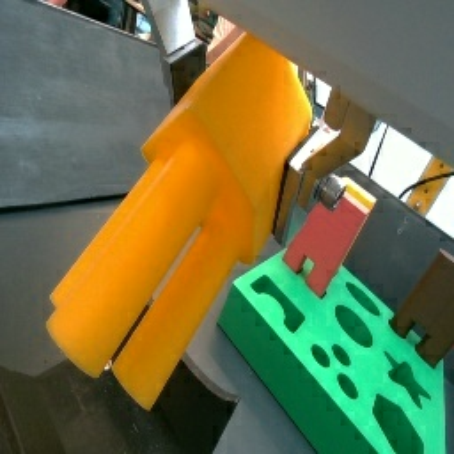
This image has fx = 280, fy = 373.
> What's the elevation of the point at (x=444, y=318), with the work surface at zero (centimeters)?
Approximately 9.9 cm.
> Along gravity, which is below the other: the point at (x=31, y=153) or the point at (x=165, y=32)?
The point at (x=31, y=153).
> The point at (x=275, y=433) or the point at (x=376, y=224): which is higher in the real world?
The point at (x=376, y=224).
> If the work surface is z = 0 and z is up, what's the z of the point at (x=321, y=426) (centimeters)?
Approximately 2.4 cm.
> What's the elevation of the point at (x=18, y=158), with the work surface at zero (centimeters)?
Approximately 3.7 cm.
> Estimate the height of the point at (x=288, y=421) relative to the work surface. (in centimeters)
Approximately 0.0 cm.
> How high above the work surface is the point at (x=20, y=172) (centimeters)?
Approximately 2.8 cm.
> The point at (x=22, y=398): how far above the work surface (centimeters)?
Approximately 2.4 cm.
